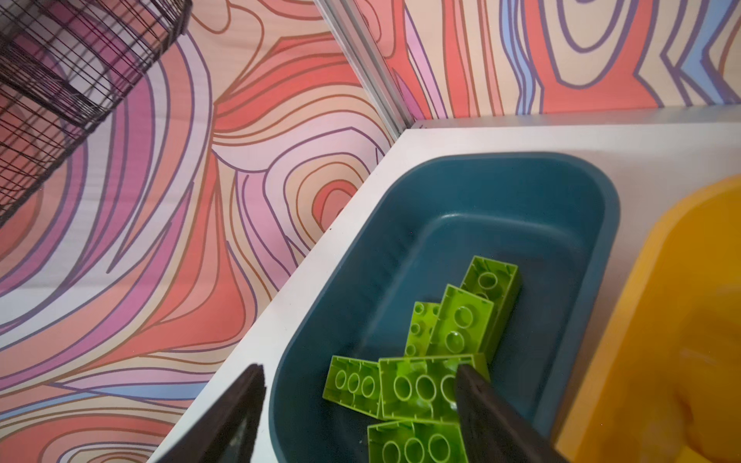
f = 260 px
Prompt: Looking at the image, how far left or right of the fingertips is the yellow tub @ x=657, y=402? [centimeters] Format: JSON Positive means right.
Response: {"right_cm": 14.7}

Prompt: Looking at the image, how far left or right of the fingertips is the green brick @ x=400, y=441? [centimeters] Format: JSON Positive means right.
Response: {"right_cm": 3.0}

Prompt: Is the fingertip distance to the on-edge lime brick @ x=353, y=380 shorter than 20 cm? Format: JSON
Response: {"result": true}

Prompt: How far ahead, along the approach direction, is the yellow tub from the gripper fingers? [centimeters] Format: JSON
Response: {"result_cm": 1.4}

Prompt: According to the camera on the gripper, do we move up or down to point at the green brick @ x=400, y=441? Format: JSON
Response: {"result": "down"}

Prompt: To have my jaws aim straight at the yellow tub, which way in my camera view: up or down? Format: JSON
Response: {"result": "down"}

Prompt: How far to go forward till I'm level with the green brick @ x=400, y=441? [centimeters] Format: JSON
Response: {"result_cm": 2.9}

